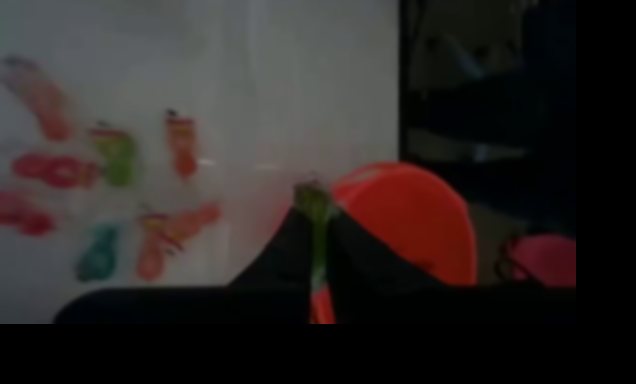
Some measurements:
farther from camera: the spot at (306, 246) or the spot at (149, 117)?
The spot at (149, 117).
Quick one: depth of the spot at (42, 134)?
Roughly 23.3 cm.
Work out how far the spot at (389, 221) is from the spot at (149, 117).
Roughly 21.5 cm.
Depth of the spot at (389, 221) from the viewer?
Roughly 25.4 cm.
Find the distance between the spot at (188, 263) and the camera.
Roughly 27.1 cm.
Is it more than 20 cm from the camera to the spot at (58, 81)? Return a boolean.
True
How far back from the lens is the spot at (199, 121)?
Roughly 28.1 cm.
